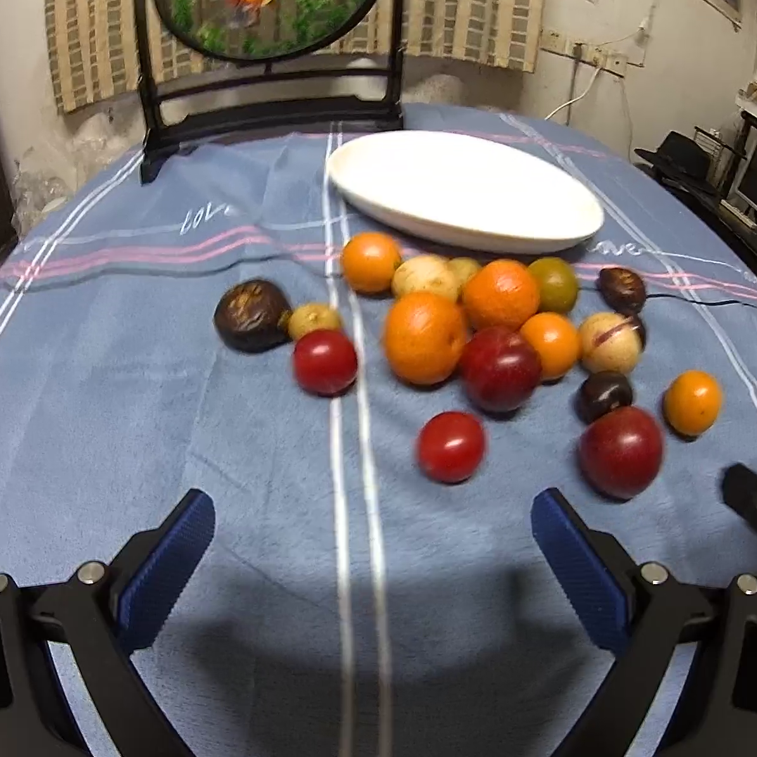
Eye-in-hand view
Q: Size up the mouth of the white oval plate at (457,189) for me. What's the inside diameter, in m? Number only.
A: 0.239
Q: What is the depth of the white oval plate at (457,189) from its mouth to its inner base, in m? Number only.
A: 0.031
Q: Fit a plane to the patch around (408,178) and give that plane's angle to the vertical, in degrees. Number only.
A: 85
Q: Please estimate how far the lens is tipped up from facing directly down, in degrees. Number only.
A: 39
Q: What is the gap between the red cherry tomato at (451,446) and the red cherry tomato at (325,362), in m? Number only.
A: 0.044
